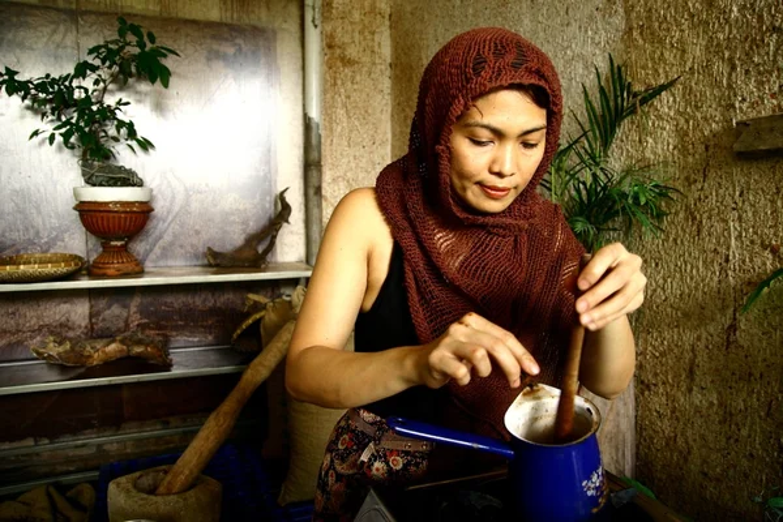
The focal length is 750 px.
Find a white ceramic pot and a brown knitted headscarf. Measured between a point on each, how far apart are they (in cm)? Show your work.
White ceramic pot: at (112, 193), depth ≈ 191.5 cm
Brown knitted headscarf: at (482, 243), depth ≈ 98.0 cm
Offset in the image plane ≈ 84.3 cm
Depth offset = 191.5 − 98.0 = 93.5 cm
Distance = √(offset in the image plane² + depth offset²) = √(84.3² + 93.5²) = 125.9 cm
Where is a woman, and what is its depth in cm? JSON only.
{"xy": [454, 274], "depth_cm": 95.2}
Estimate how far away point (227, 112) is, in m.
2.243
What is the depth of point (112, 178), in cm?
194.2
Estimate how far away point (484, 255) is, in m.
0.973
